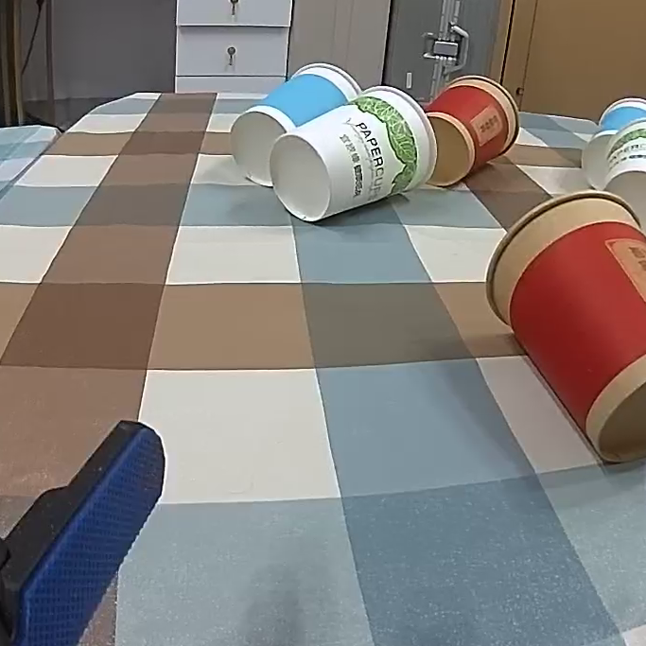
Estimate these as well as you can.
**Question:** Given the red paper cup at pixel (579,286), is the blue cup at pixel (316,90) left or right of it in the image?
**Answer:** left

**Question:** Is the green-print white cup at pixel (369,149) wider than 14 centimeters in width? Return a boolean.
**Answer:** false

**Question:** Given the location of the red paper cup at pixel (579,286), what camera-frame translation (left/right, up/down, forward/back) would bring the green-print white cup at pixel (369,149) to it? Answer in centimeters. Use signs: + is right and down and forward.
**Answer:** (+8.7, +7.8, -12.9)

